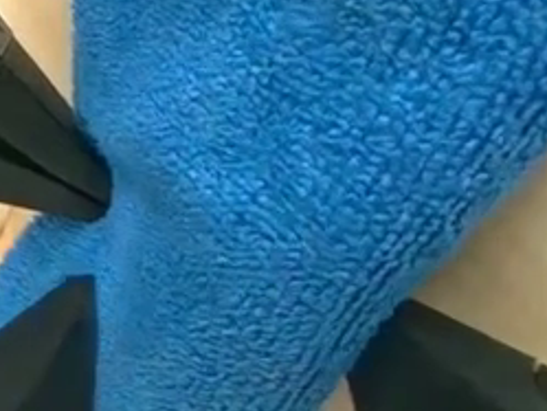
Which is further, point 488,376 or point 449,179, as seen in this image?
point 449,179

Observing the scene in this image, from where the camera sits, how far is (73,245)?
14.8cm

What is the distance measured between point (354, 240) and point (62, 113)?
6.6cm

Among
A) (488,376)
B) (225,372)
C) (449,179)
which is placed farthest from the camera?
(225,372)

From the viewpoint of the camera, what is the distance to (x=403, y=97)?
10.4 cm

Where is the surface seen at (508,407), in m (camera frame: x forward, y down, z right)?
(0.072, 0.019, 0.022)

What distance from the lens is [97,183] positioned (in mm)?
141

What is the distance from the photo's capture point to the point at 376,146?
0.105 m

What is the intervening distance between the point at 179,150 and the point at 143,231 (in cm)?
1.9

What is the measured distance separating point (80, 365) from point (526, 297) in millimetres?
61

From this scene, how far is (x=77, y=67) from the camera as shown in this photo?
0.137 metres

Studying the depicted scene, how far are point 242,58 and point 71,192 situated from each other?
4.8cm

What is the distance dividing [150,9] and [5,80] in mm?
30

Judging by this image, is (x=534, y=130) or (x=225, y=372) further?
(x=225, y=372)

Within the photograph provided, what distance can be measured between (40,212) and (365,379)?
7.7 centimetres

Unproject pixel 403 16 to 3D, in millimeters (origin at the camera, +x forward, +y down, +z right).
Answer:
(102, -26, 18)

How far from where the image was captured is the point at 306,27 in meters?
0.110

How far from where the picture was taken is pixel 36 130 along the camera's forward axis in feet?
0.439

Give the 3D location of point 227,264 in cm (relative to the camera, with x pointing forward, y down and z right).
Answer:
(12.0, 1.0, -0.8)

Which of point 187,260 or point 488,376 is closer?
point 488,376

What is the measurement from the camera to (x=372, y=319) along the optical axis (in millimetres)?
104

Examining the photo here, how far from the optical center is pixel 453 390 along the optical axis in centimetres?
7.9

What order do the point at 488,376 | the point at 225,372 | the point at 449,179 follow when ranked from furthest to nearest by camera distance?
1. the point at 225,372
2. the point at 449,179
3. the point at 488,376
